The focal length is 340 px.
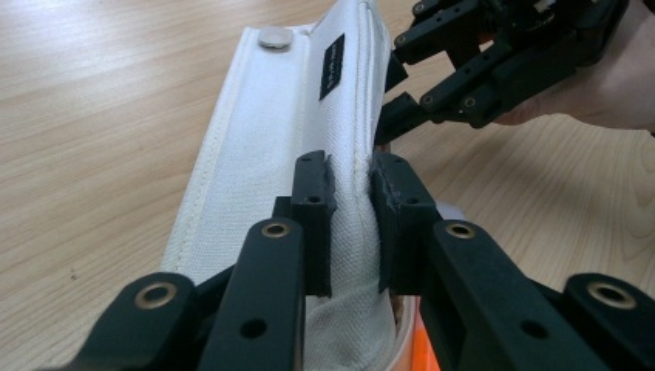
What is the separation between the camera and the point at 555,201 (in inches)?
9.80

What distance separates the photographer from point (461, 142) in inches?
10.46

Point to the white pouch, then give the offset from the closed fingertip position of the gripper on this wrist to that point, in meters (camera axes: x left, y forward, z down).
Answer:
(271, 139), offset (0.045, 0.097, -0.030)

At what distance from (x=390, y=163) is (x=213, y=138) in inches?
5.37

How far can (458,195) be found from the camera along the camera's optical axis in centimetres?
23.1

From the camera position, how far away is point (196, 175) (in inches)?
7.49

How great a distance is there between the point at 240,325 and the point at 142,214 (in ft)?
0.486

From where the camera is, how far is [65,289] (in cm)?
14.6

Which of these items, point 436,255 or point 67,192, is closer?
point 436,255

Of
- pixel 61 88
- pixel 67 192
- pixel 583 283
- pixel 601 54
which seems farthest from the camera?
pixel 61 88

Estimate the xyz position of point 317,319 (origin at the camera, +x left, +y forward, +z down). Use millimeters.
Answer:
(3, 97, 39)

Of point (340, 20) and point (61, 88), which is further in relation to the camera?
point (61, 88)

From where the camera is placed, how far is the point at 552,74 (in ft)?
0.505

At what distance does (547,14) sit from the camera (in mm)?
145

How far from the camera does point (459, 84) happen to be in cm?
17.0

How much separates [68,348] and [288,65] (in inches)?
8.21

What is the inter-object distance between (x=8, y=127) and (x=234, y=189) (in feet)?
0.432

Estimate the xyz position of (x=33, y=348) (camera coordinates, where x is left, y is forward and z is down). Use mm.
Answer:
(116, 132, 64)
